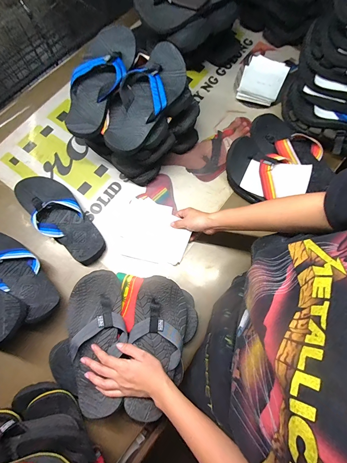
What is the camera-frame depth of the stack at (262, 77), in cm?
75.5
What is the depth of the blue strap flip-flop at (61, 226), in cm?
61.5
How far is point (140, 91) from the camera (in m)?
0.518
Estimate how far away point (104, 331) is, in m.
0.461
